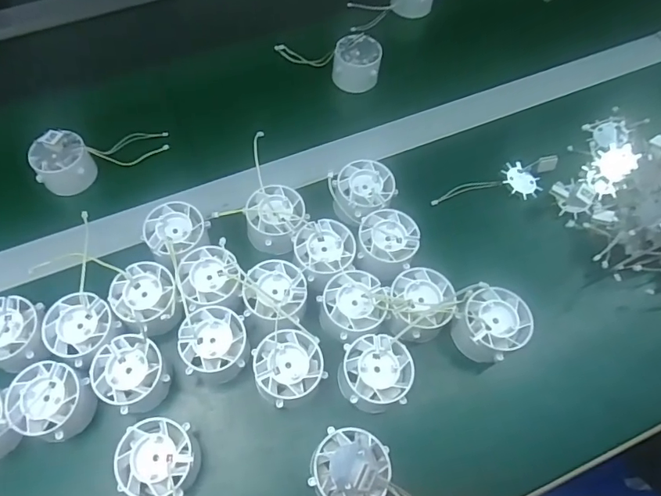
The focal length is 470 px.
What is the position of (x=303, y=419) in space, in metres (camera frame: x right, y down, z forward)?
(-0.021, 0.128, 0.352)

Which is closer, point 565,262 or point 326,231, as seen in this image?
point 326,231

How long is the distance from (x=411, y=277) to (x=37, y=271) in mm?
293

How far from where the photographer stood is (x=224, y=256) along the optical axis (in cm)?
37.3

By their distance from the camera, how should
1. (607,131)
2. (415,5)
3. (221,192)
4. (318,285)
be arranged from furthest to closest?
(415,5)
(607,131)
(221,192)
(318,285)

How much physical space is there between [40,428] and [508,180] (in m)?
0.430

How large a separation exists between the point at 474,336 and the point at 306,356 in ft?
0.411

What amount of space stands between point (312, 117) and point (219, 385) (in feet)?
1.013

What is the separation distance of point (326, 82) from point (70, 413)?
40.7 centimetres

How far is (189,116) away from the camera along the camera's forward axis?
509mm

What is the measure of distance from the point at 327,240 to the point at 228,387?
0.462ft

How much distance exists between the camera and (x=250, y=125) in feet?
1.700

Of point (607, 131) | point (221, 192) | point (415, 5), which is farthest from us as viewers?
point (415, 5)

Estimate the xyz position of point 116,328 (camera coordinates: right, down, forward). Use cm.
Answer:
(-15.8, 5.9, 33.6)

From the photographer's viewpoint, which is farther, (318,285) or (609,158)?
(609,158)

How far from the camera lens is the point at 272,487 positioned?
0.327 metres

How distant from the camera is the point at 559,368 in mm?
405

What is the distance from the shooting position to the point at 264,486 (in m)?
0.327

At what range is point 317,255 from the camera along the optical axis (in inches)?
14.95

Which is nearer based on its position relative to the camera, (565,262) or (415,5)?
(565,262)

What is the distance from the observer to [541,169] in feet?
1.521

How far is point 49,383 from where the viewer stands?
315 mm

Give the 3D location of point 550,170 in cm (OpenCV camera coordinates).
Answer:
(20.7, -7.3, 46.9)
